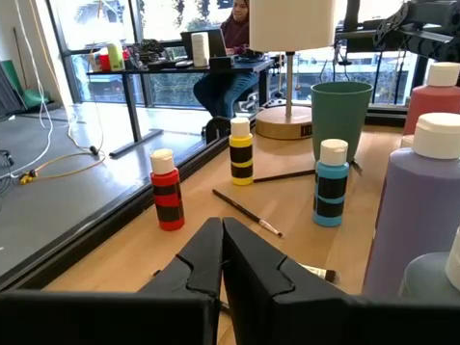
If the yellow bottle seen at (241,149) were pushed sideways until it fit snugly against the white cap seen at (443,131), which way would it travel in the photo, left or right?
Right.
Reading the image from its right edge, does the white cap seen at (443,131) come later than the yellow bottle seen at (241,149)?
No.
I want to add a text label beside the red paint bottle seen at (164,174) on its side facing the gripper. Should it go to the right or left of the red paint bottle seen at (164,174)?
Right.
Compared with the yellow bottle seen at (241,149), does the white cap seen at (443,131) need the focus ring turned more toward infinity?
No.
